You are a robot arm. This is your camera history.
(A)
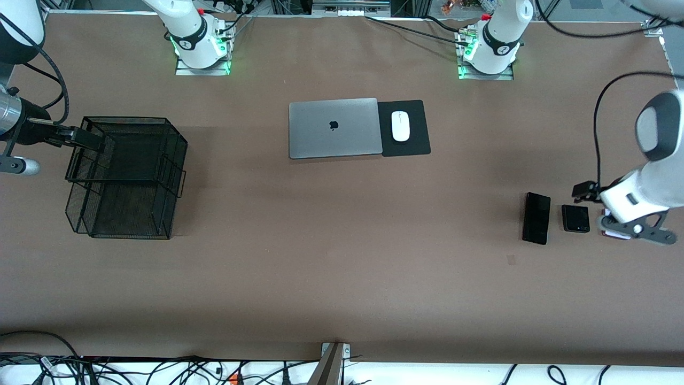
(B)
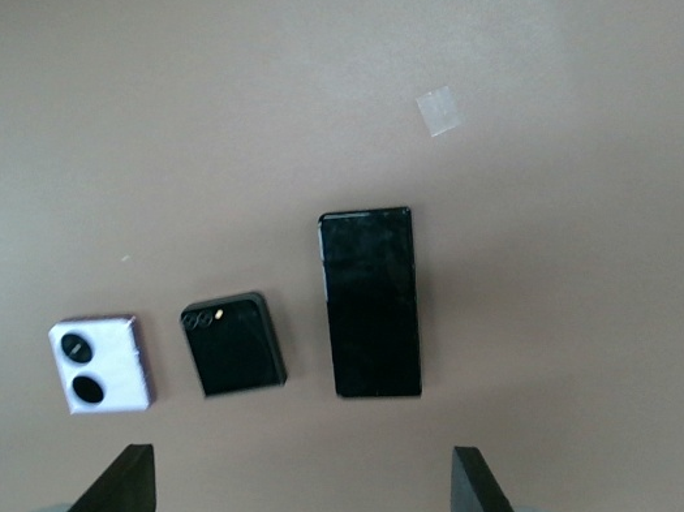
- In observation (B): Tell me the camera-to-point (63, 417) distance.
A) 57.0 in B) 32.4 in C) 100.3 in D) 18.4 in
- D
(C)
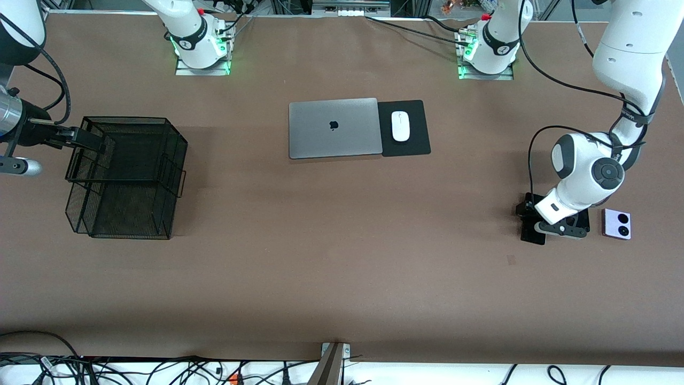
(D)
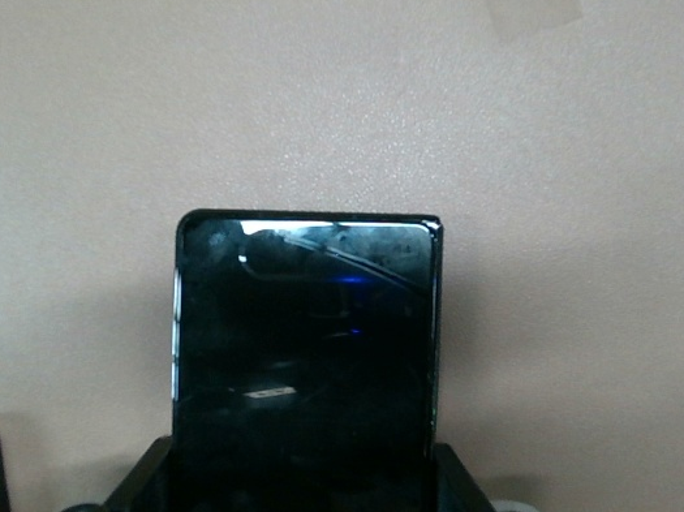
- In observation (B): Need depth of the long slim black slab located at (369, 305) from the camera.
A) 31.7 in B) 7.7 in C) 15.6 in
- C
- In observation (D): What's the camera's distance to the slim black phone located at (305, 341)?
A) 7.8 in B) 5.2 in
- B
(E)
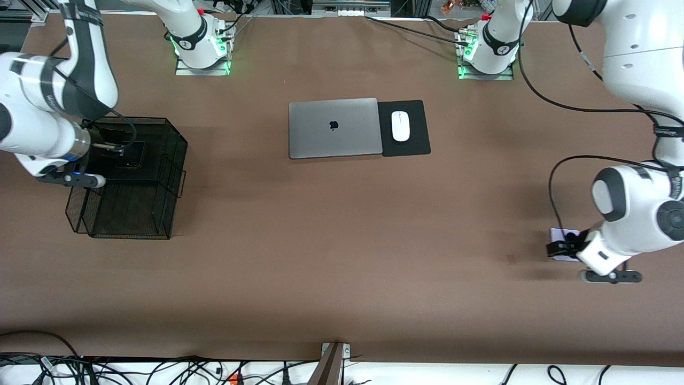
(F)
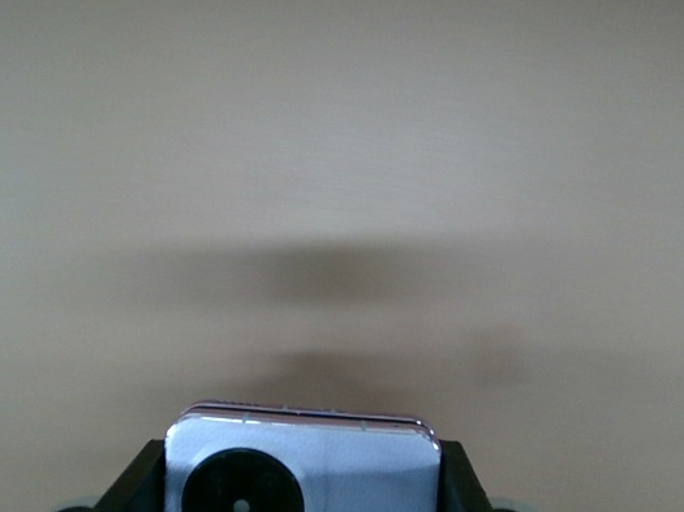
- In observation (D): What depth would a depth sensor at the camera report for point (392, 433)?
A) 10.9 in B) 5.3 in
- B
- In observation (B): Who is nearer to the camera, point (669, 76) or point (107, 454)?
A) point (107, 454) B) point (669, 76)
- B
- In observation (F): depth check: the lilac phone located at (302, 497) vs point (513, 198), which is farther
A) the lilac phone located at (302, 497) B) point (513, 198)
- B
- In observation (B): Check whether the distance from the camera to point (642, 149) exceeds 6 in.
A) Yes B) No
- A
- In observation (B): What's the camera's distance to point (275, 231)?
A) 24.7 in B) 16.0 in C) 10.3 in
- B
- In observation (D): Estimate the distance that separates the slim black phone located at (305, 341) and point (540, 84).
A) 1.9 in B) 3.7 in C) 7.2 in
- B
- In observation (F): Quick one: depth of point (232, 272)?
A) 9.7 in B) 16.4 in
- A
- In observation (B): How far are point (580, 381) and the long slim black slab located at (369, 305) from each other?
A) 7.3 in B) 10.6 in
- A
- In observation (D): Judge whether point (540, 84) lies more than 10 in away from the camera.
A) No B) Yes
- A
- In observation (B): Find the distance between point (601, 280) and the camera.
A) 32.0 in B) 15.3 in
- B
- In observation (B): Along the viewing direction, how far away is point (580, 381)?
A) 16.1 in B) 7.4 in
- A
